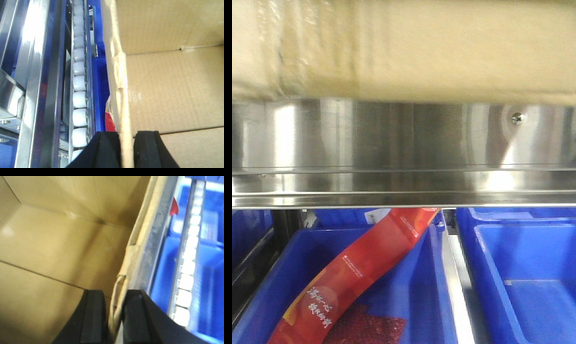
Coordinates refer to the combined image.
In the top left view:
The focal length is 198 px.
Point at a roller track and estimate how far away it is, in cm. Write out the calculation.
Pixel: (79, 88)
Endpoints: (70, 81), (91, 81)
Apparent size = 91 - 70 = 21 px
Actual size ≈ 4.0 cm
Distance from the camera = focal length * actual size / apparent size = 198 * 4.0 / 21 = 37.7 cm
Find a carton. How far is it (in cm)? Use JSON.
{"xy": [188, 92], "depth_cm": 32.6}
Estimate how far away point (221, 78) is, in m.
0.34
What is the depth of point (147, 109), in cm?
31.3
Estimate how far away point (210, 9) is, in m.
0.28
